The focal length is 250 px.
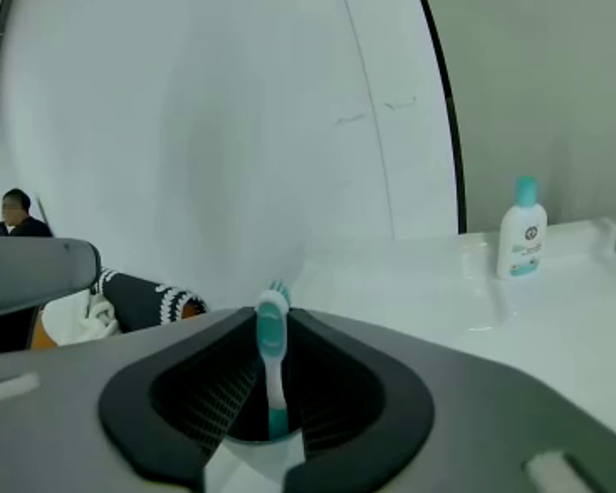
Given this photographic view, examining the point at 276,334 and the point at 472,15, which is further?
the point at 472,15

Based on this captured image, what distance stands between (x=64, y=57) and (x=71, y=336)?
41.01 inches

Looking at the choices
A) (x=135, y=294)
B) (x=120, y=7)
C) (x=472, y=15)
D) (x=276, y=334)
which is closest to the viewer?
(x=276, y=334)

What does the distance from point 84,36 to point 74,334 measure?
1035mm

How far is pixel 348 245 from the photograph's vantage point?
42.8cm

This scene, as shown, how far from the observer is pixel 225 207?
19.57 inches

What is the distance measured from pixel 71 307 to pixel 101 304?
12.3cm

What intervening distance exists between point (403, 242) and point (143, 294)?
0.79 m

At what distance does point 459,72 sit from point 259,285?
53.9 cm

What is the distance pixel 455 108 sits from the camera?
0.958 feet

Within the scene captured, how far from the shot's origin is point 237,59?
1.108 feet

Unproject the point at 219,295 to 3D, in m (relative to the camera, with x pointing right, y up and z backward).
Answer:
(-0.231, -0.136, -0.650)

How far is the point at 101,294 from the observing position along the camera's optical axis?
0.87 metres

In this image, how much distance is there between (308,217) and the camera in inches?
17.06

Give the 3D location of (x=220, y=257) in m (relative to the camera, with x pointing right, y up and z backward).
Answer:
(-0.203, -0.029, -0.576)

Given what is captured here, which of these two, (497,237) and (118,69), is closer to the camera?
(497,237)

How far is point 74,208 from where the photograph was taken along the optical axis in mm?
898

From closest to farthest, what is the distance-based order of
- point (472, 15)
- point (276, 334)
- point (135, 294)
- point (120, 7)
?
1. point (276, 334)
2. point (472, 15)
3. point (120, 7)
4. point (135, 294)

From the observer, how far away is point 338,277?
398mm

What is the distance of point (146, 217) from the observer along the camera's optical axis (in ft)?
2.10

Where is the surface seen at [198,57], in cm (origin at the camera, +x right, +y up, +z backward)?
(-19.9, 34.4, -35.7)

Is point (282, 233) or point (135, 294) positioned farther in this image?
point (135, 294)

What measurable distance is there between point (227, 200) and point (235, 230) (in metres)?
0.07
